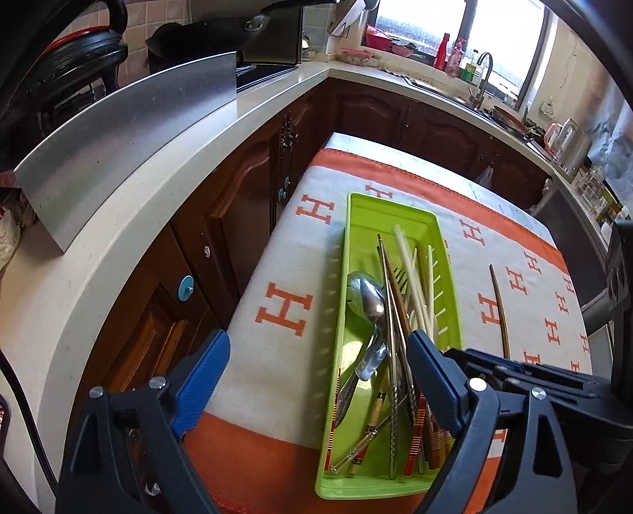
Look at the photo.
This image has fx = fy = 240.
From the look of it, the surface at x=195, y=176 is 22 cm from the camera.
A straight line from the surface at x=453, y=345 to the surface at x=465, y=218 would be 28 cm long.
In the real scene, the surface at x=195, y=176 and the surface at x=512, y=282 are separated by 47 cm, point to point.
The surface at x=453, y=345 appears at a camera distance of 19 cm.
The surface at x=367, y=158 is at a depth of 42 cm.
